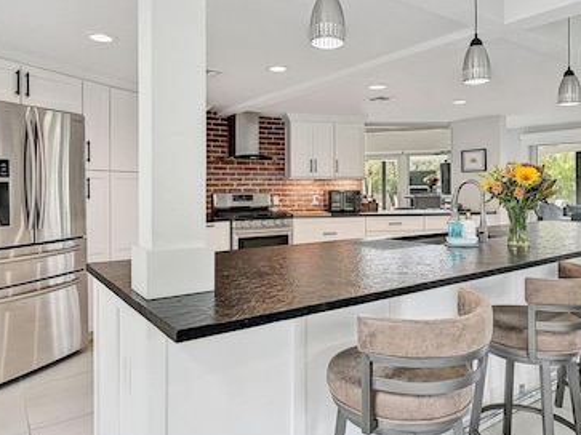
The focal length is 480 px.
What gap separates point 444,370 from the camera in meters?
1.56

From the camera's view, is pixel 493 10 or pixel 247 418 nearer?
pixel 247 418

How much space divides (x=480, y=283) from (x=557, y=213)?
20.2 feet

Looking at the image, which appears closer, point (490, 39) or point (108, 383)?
point (108, 383)

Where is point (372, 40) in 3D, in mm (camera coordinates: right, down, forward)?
(548, -1181, 3118)

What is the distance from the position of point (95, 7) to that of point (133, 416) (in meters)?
2.06

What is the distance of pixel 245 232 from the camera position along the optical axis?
18.2ft

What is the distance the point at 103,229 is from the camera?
4.04 m

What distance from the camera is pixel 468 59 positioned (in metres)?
2.33

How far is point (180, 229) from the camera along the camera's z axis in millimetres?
1536

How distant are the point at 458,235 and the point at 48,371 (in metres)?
2.85

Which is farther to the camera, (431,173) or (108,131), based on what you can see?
(431,173)

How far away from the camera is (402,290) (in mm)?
1636

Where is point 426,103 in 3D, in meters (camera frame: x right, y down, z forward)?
(1.58, -1.33, 5.42)

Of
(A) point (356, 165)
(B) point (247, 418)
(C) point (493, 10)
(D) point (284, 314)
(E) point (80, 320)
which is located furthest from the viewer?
(A) point (356, 165)

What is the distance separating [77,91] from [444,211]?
472 centimetres

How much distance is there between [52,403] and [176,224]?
80.0 inches

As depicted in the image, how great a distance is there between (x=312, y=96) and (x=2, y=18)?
2.92 metres

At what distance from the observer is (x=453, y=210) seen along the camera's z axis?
2.86 m

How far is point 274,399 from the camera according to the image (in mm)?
1722

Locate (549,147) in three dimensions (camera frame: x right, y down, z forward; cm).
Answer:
(450, -121, 808)

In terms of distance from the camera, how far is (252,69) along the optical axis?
3871mm

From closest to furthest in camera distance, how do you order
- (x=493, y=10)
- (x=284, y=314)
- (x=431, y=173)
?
(x=284, y=314) → (x=493, y=10) → (x=431, y=173)
